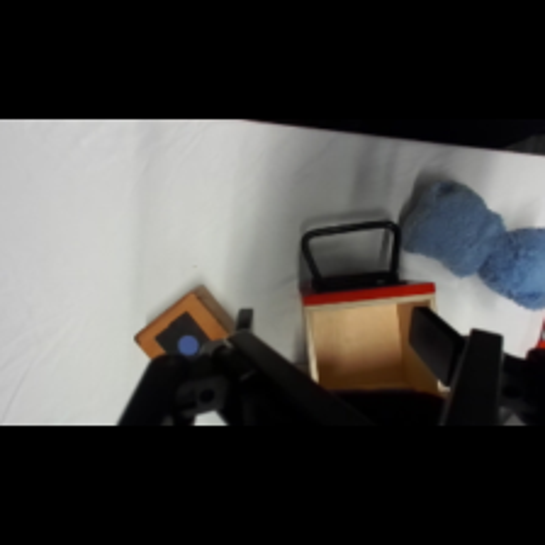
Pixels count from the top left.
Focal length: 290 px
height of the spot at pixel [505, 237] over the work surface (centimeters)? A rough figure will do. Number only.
5
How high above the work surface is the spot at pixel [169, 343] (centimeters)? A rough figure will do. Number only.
4
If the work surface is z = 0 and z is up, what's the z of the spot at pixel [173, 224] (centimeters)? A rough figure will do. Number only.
0
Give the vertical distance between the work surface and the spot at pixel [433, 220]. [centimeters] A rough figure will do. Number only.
5
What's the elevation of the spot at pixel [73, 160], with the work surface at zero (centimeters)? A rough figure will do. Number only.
0
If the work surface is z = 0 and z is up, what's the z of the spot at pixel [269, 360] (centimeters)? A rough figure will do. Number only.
26
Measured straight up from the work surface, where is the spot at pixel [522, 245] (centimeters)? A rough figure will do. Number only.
6
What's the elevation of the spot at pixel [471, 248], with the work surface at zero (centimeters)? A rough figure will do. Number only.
5
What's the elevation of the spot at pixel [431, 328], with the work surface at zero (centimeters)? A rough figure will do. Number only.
22
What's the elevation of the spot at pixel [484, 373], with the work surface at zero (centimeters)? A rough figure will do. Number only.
27
